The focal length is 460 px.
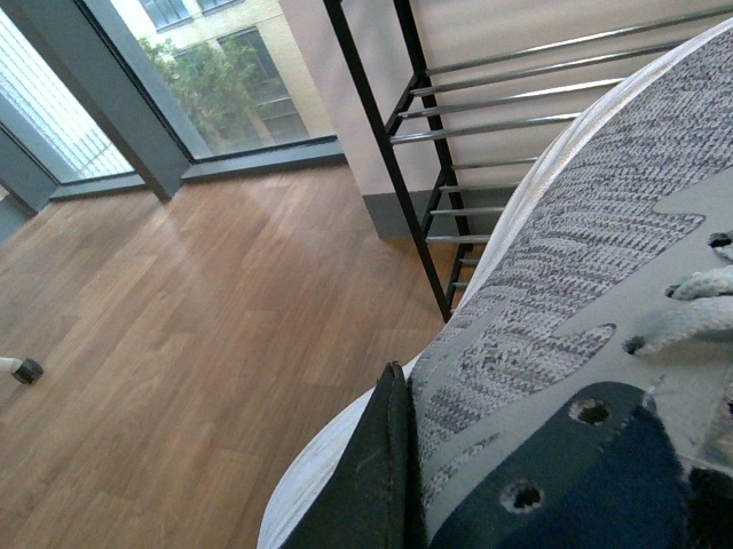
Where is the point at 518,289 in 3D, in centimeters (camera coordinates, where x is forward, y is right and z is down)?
(9.7, 3.2, 0.2)

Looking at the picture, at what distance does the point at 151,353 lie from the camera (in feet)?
3.396

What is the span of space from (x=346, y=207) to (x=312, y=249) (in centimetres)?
16.6

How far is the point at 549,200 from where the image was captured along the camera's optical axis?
12.1 centimetres

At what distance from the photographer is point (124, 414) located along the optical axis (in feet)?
3.024

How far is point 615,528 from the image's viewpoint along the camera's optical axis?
49 mm

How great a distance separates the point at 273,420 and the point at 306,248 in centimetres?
46.9

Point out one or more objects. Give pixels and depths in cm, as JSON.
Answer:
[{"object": "knit shoe", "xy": [596, 230], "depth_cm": 9.5}]

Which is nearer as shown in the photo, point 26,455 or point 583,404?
point 583,404

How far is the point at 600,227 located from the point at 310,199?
1.242 metres

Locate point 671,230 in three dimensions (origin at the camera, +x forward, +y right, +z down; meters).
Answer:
(0.083, 0.056, -0.009)

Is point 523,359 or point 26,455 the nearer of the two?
point 523,359

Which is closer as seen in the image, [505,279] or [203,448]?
[505,279]

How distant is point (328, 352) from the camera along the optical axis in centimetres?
84.0

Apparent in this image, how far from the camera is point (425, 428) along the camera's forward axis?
8.1 centimetres

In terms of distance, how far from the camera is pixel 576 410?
2.53 inches

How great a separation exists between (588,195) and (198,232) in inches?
55.79

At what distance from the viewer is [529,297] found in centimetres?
9.2
